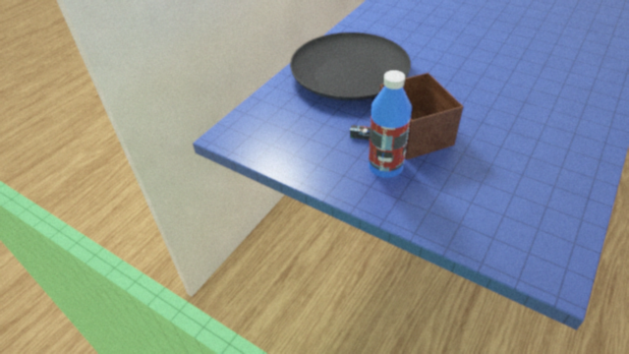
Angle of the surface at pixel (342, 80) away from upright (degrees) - 90 degrees
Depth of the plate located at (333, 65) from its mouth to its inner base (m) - 0.034 m
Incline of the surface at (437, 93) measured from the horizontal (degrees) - 90 degrees
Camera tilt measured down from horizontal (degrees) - 45 degrees
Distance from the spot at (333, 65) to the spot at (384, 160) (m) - 0.372 m
